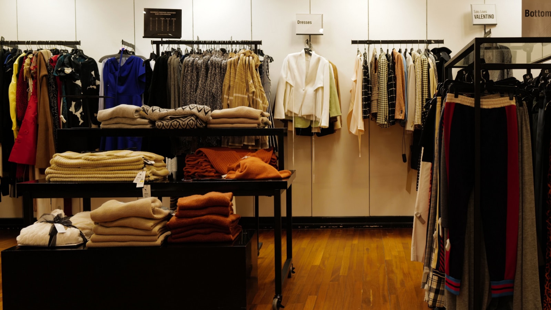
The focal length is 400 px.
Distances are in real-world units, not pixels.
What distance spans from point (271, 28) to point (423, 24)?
161 cm

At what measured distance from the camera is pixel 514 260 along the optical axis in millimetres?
1681

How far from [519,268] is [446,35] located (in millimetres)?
3159

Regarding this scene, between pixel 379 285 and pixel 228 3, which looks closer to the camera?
pixel 379 285

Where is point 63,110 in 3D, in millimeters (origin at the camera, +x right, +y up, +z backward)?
(-2112, 444, -3949)

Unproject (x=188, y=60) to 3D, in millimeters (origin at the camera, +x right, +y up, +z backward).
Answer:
(-810, 884, -3713)

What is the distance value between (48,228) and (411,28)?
3.79m

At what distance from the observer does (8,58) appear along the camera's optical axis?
4.05m

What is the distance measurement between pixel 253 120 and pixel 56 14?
10.3 ft

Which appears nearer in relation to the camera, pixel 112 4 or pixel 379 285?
pixel 379 285

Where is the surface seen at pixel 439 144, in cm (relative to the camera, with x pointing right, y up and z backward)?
(76, 5, -184)

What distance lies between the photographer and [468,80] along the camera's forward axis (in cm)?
213

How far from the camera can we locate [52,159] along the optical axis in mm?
2299

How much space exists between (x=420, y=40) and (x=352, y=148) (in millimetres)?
1319

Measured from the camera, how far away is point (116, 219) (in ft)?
6.55

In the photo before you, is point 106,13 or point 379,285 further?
point 106,13

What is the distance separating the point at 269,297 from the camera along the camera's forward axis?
2398mm

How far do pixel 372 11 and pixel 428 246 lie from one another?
2968mm

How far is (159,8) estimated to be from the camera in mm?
4277

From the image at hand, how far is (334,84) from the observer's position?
4020mm

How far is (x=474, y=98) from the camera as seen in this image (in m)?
1.74
